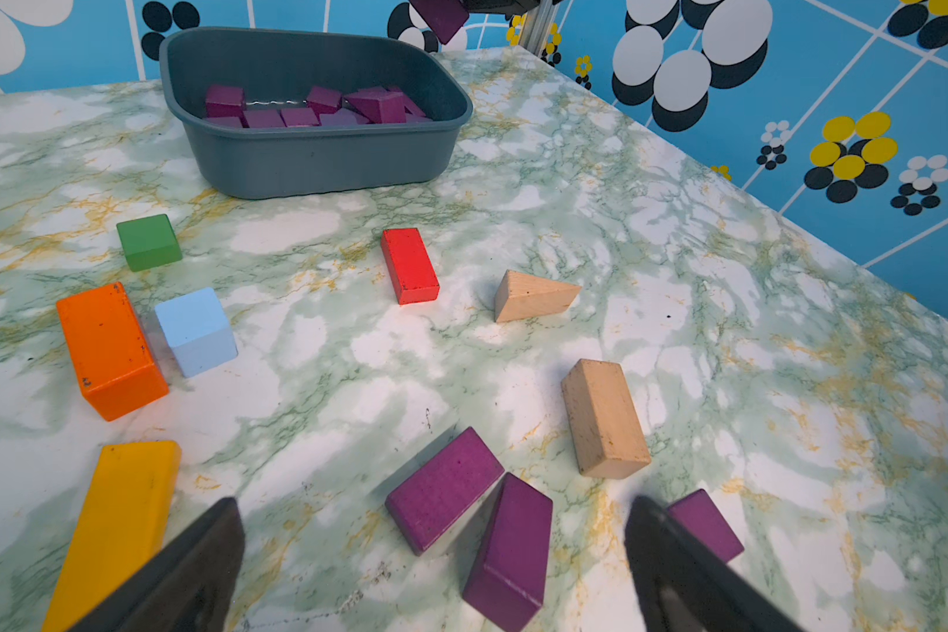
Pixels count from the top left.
Q: If this photo were flipped top-to-bottom, would the green block @ x=148, y=239 be to the right or left of the purple bar @ x=444, y=488?
A: left
Q: Copying the photo's arrangement of the green block @ x=148, y=239 and the purple bar @ x=444, y=488 onto a shelf, which side would the purple bar @ x=444, y=488 occupy, right or left?
A: right
Q: In standard image pixel coordinates, would the check x(the red bar @ x=402, y=242) > x(the yellow block @ x=121, y=527) pass?
A: yes
Q: Would the yellow block @ x=121, y=527 have to move rightward in the picture to reach its centre?
A: yes
